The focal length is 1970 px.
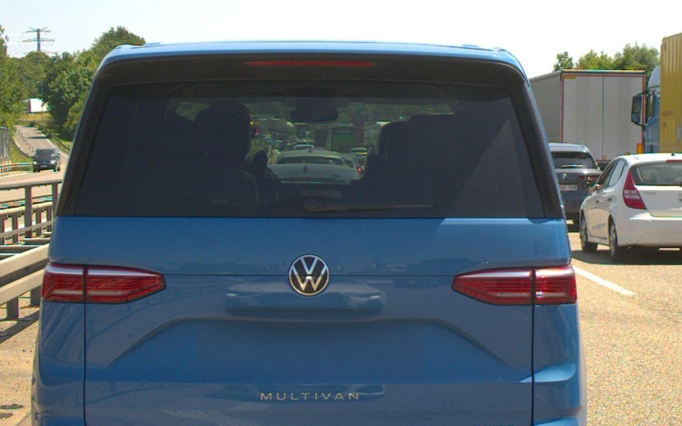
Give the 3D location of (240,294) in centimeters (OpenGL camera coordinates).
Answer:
(-32, -25, -620)

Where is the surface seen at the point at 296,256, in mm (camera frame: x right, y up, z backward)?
(-142, -137, -6238)

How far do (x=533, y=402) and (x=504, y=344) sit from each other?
0.67 feet

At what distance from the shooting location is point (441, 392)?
6.23 meters

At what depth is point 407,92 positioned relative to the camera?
629 cm

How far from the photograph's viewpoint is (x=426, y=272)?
245 inches

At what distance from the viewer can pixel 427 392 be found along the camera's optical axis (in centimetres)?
623

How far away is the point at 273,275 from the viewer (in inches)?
245

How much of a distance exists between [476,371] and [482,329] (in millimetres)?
147

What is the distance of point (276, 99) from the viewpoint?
6.34 metres

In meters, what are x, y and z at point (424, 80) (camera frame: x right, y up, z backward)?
(0.27, 0.42, -6.30)

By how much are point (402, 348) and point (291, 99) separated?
0.88 m

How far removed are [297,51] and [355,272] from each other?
813 millimetres

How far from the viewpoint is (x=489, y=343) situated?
623 cm

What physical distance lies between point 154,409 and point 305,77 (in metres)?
1.15

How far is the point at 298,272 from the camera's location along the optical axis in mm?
6220

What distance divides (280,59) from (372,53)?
1.78ft

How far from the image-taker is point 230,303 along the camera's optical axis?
6.22 m
